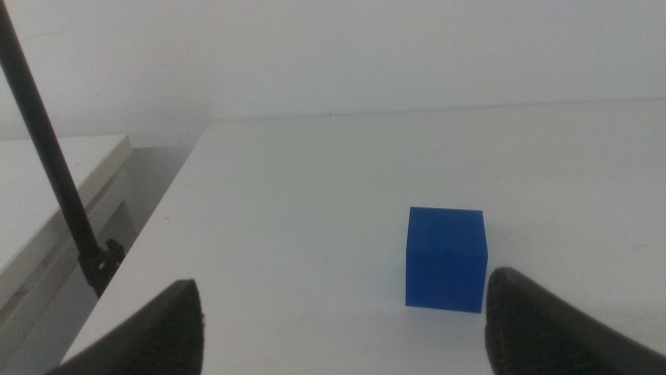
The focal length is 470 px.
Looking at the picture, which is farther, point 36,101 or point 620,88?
point 620,88

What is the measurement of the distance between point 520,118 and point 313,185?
287 millimetres

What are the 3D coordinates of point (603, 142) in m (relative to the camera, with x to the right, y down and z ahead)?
(0.295, -0.049, 0.517)

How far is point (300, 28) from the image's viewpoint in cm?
58.0

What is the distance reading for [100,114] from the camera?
653 mm

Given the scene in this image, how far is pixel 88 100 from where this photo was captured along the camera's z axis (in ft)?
2.11

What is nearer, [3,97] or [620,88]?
[620,88]

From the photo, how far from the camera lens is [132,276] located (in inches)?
15.43

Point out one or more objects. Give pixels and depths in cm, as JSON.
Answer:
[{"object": "blue cube", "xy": [445, 258], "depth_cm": 30.3}, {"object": "thin black rod", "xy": [51, 156], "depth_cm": 41.4}]

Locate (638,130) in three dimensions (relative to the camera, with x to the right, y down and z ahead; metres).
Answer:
(0.345, -0.064, 0.534)

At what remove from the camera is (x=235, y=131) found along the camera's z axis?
0.63 meters

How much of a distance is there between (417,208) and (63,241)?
14.96 inches

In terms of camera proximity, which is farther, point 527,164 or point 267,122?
point 267,122

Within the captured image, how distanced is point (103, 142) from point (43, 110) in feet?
0.72

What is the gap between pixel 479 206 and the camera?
432mm

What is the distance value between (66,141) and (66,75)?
8.7 cm

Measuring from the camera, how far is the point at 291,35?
0.58m

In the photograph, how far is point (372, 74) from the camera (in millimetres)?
605
